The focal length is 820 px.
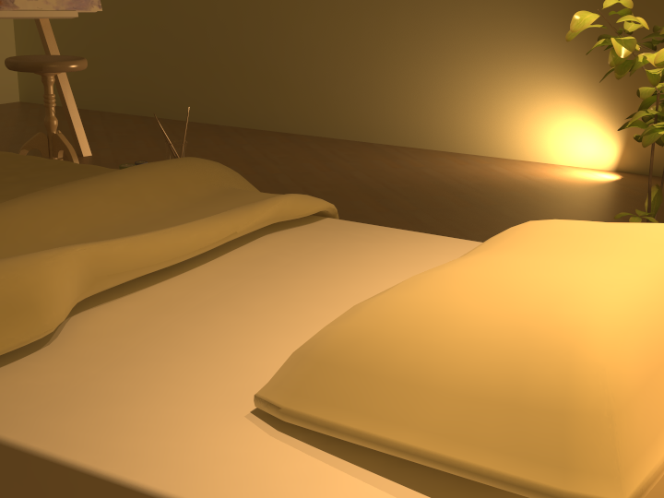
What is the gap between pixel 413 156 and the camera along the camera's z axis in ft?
14.9

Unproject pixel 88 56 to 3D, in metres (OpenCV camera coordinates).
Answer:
(-1.70, -1.35, 5.74)

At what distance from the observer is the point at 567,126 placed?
171 inches

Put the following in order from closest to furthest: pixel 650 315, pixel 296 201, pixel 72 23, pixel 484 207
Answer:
1. pixel 650 315
2. pixel 296 201
3. pixel 484 207
4. pixel 72 23

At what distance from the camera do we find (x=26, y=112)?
5692 millimetres

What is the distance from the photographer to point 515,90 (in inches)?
174

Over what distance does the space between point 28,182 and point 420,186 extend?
7.22 ft

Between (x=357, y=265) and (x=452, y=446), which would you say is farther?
(x=357, y=265)

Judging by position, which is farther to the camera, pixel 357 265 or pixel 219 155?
pixel 219 155

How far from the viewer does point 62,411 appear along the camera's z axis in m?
1.04

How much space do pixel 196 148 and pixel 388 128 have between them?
3.70 feet

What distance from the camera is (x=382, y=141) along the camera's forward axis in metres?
4.88

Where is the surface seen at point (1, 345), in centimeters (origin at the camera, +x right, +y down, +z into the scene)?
(-45, 13, 113)

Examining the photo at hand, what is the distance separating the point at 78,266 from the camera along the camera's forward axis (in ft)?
4.13

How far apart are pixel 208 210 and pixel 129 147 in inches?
117

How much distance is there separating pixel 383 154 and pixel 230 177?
2599 mm

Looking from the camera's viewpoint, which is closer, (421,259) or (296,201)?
(421,259)

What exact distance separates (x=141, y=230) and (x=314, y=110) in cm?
349

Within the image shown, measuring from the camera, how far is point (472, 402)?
0.87 metres

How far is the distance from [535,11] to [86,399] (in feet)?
12.4

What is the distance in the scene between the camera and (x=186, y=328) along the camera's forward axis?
4.21 feet

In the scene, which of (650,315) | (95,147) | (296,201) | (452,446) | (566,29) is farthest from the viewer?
(95,147)

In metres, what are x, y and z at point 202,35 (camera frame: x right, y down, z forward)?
(-0.84, -1.38, 5.26)
